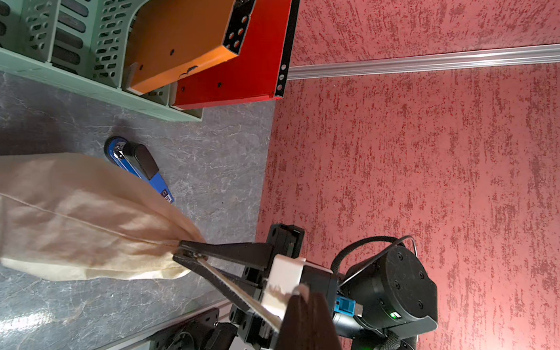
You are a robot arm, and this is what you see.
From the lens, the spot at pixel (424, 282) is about 25.3 cm away.
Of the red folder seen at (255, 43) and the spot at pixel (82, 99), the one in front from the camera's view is the red folder seen at (255, 43).
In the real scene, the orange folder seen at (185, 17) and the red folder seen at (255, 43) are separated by 9.4 cm, point to point.
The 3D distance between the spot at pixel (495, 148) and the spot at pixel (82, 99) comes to 93.8 cm.
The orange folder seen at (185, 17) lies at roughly 33.6 cm from the camera.
